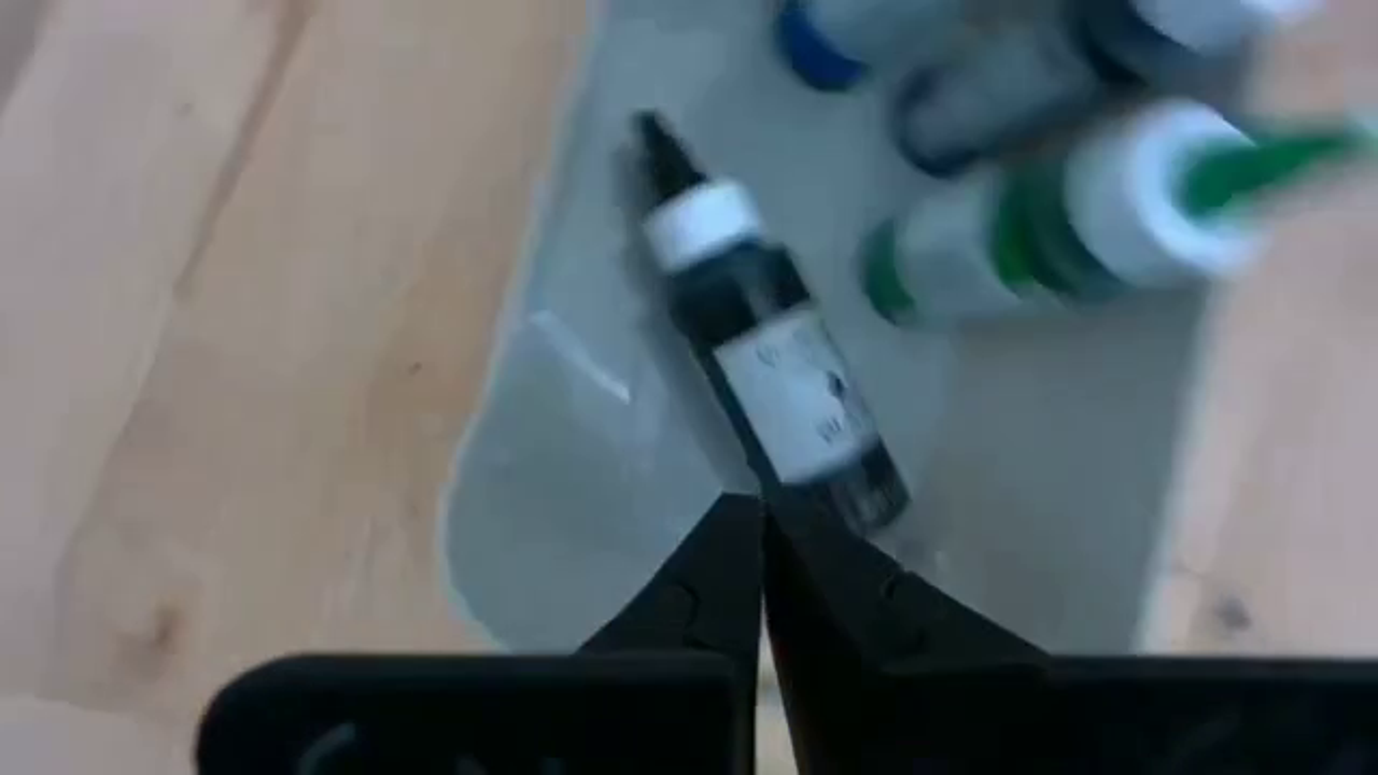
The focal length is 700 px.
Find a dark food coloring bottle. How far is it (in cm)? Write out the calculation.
Pixel: (743, 311)
Edges: (697, 354), (807, 297)
Apparent size = sqrt((807 - 697)^2 + (354 - 297)^2) = 124 px
Real size: about 3.0 cm
Depth = focal length * real size / apparent size = 700 * 3.0 / 124 = 16.9 cm
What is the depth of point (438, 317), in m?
0.181
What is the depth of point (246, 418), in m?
0.170
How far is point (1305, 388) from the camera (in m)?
0.258
